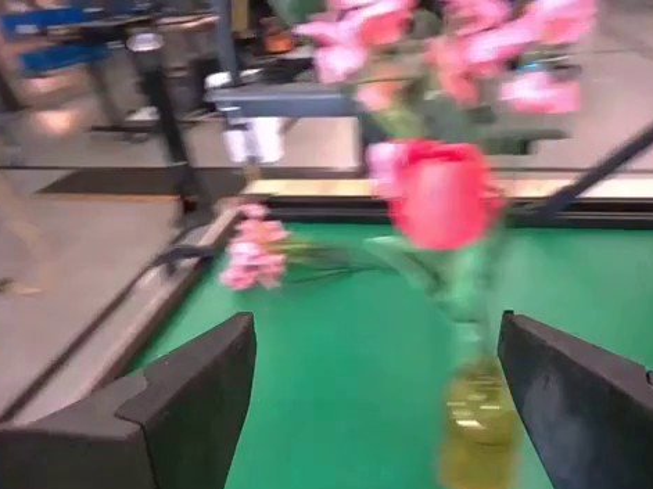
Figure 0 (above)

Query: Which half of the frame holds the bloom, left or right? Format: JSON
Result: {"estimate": "right"}
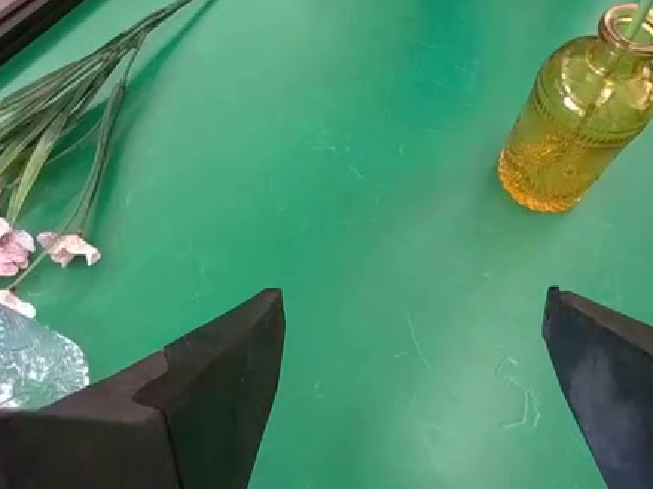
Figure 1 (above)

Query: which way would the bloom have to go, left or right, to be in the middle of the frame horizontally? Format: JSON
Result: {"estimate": "right"}
